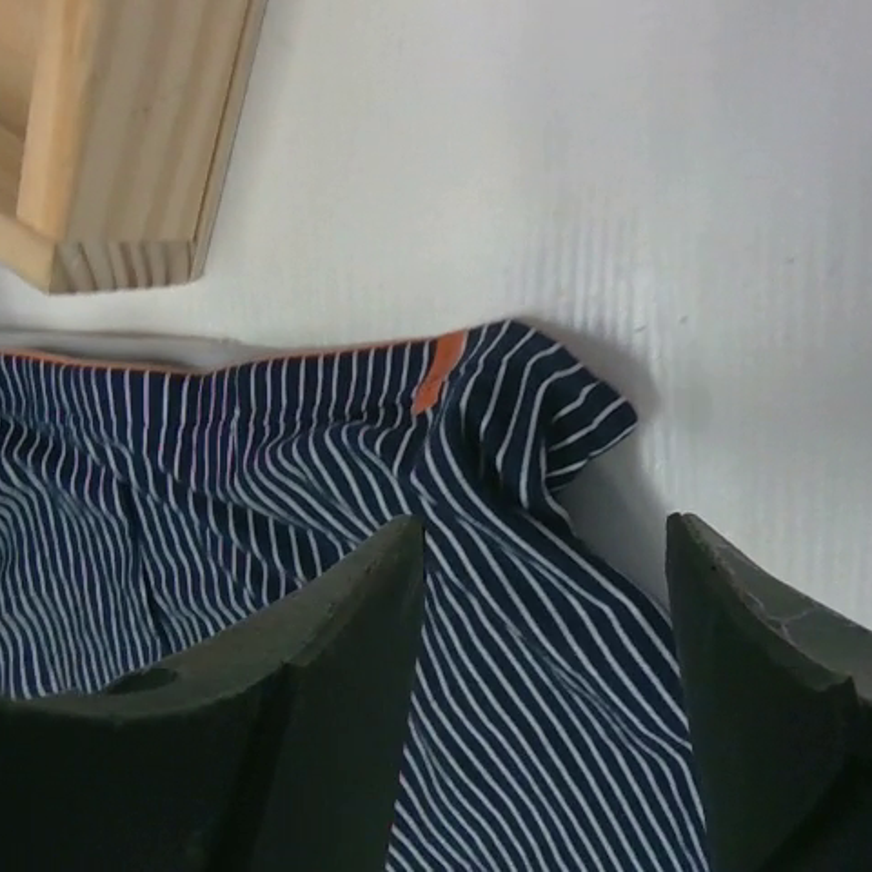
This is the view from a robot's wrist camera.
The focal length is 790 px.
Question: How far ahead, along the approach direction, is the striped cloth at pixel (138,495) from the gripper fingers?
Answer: 7.6 cm or so.

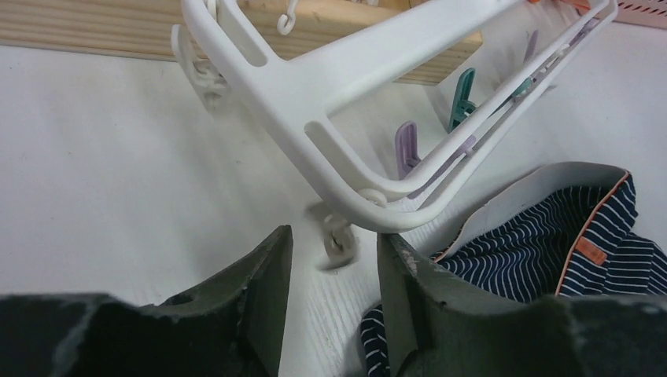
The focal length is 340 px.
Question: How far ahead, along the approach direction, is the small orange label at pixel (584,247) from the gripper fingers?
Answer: 3.9 cm or so.

